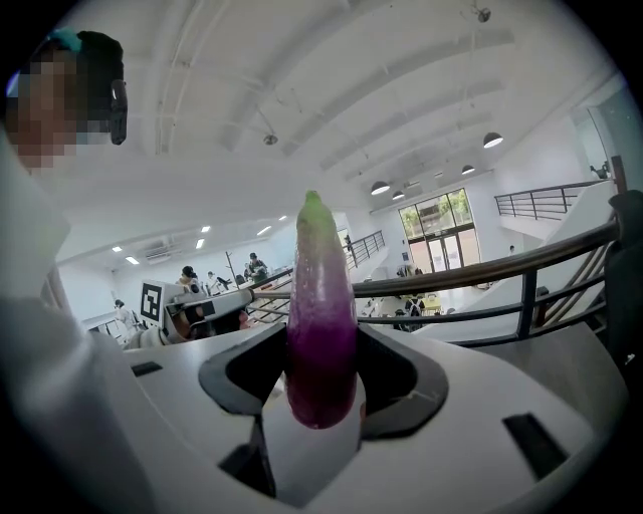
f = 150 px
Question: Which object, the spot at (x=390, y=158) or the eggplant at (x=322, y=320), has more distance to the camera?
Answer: The spot at (x=390, y=158).

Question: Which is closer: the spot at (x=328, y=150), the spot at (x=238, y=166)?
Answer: The spot at (x=238, y=166).

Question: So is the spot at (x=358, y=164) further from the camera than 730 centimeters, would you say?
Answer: No.

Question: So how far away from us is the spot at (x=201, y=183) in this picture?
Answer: 183 centimeters.

